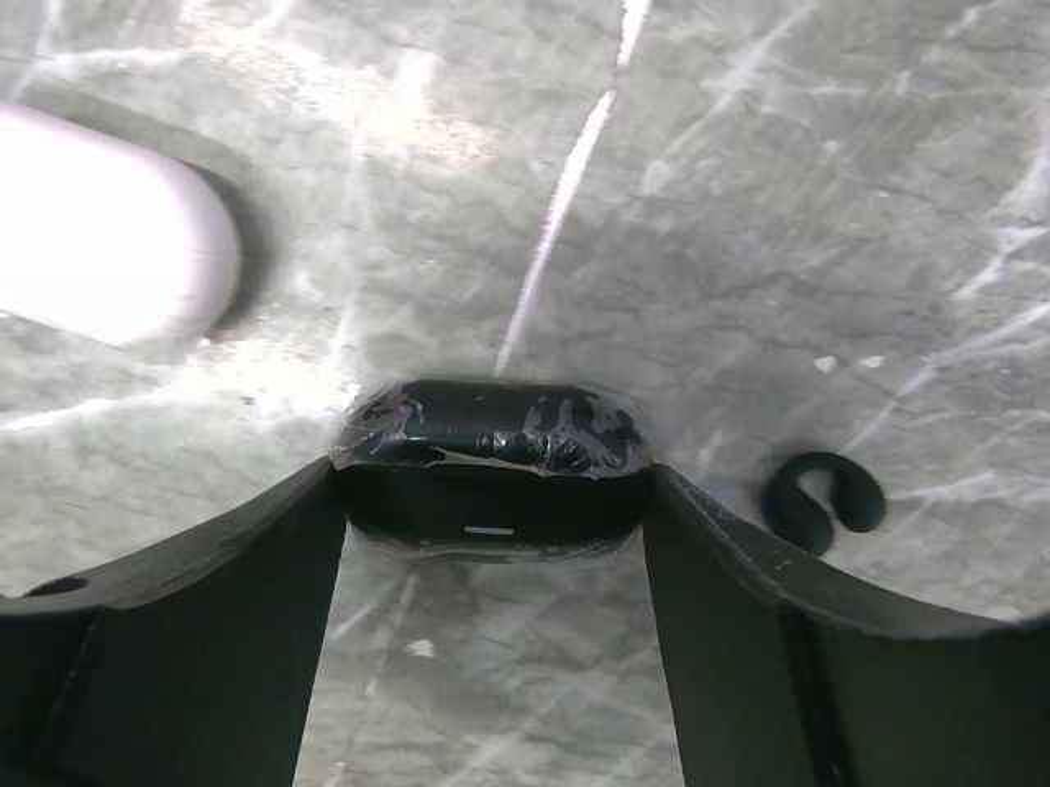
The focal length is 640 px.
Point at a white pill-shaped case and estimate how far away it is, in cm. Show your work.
Position in the image: (102, 230)
Edges: (75, 331), (135, 145)
Size in the image = √((135 - 75)² + (331 - 145)²) = 195 px
Physical size ≈ 3.8 cm
Depth = focal length × physical size / size in the image = 640 × 3.8 / 195 = 12.5 cm
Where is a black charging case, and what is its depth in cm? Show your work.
Position in the image: (489, 446)
Edges: (333, 463), (654, 479)
Size in the image = √((654 - 333)² + (479 - 463)²) = 321 px
Physical size ≈ 6.6 cm
Depth = focal length × physical size / size in the image = 640 × 6.6 / 321 = 13.2 cm
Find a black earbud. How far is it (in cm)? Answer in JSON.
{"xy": [824, 500], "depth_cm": 15.0}
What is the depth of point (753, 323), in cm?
14.3
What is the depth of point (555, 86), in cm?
13.1
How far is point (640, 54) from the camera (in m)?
0.129
